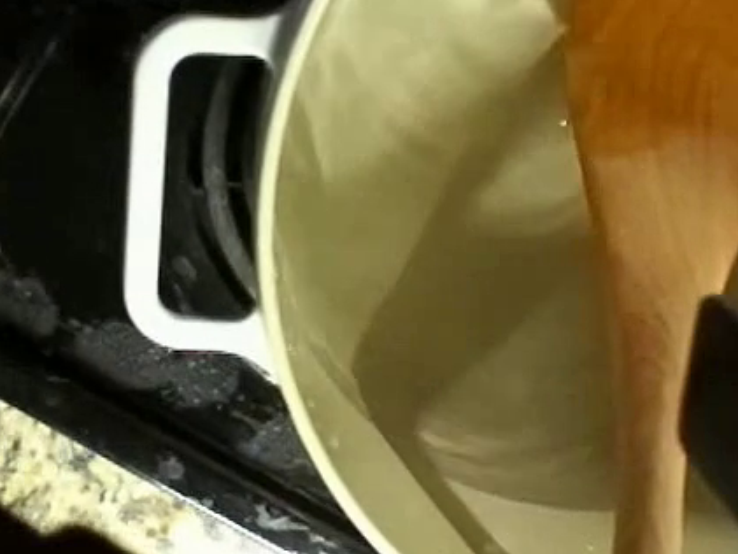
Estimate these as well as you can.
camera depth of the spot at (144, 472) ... 17 in
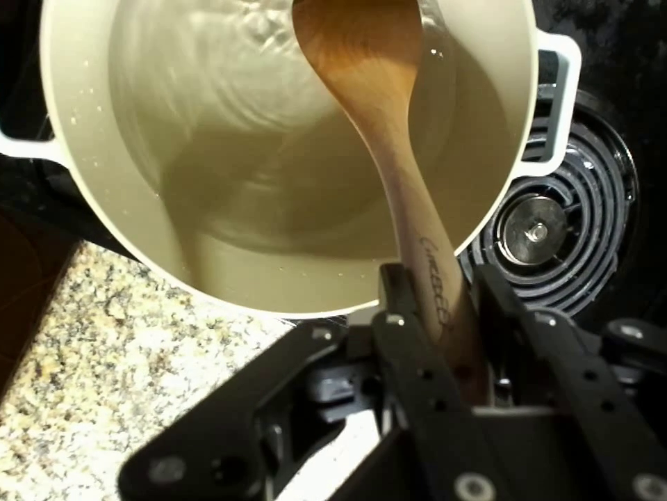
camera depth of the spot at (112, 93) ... 12 in
